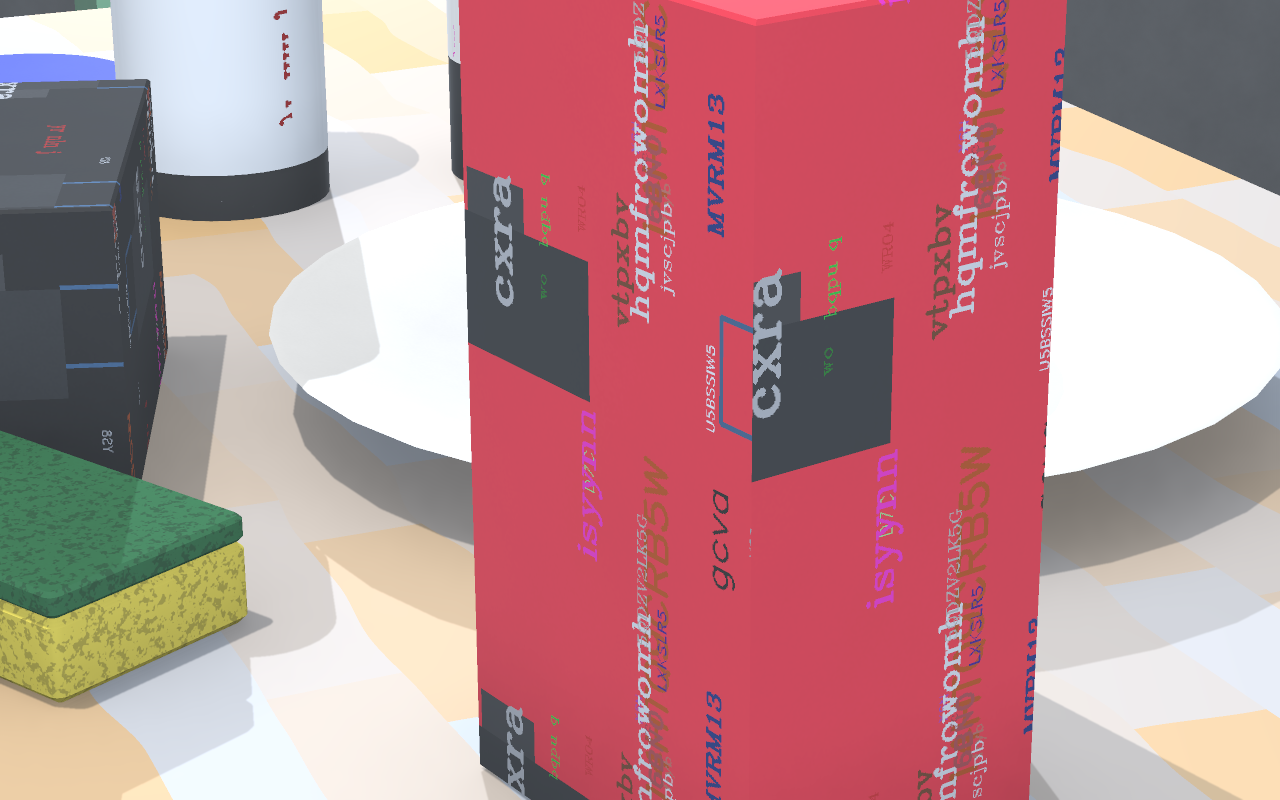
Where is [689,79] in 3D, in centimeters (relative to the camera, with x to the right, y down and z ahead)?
(0.8, -5.2, 46.4)

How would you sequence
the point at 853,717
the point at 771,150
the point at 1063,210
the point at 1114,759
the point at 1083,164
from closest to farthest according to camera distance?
the point at 771,150, the point at 853,717, the point at 1114,759, the point at 1063,210, the point at 1083,164

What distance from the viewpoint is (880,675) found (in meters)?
0.504

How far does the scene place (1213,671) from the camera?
2.000 feet

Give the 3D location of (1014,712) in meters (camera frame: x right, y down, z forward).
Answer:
(0.069, 0.057, 0.528)

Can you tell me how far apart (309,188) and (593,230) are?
0.450 m

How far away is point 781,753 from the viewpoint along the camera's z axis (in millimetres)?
495

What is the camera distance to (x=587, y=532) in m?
0.519

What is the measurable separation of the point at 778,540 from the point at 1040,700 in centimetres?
13.7

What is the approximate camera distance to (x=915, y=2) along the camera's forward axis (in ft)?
1.524

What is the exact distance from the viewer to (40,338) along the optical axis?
2.207ft

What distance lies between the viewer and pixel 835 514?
48.7 cm

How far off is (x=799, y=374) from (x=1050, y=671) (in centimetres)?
16.2

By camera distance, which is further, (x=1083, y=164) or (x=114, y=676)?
(x=1083, y=164)

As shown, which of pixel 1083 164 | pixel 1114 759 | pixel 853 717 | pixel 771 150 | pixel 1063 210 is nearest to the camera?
pixel 771 150

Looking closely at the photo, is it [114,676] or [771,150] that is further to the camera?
[114,676]

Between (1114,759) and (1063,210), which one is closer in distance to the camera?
(1114,759)

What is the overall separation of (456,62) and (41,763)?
42.3 cm

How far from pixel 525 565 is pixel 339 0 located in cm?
71.6

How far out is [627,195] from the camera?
485mm

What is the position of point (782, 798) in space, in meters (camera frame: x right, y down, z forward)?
(0.025, 0.069, 0.499)

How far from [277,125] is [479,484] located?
393mm

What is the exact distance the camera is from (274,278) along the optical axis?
2.835 ft
